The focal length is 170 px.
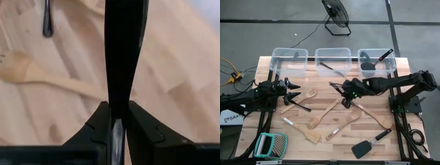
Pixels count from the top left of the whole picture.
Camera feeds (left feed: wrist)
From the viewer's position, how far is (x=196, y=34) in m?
0.307

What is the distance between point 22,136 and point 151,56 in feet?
0.868

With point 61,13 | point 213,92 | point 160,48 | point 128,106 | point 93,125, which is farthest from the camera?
point 61,13

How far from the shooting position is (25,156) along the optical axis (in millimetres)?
35

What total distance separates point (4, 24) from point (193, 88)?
393 mm

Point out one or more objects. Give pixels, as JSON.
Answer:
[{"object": "long thin black utensil", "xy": [123, 45]}]

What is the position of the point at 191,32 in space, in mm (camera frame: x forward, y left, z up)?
(309, -145, 90)

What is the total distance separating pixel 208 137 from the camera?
0.264m

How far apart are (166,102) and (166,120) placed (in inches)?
1.09

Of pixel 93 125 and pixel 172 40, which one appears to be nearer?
pixel 93 125

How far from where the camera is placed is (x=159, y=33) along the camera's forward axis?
1.032 feet

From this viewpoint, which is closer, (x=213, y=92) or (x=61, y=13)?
(x=213, y=92)

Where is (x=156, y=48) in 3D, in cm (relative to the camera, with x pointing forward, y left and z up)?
(30.8, -8.2, 6.1)

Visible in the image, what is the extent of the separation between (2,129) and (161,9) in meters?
0.367

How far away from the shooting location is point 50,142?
0.938 feet

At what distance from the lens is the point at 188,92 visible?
284 mm

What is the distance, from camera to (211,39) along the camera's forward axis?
11.90 inches

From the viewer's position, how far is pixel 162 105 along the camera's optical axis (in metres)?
0.283
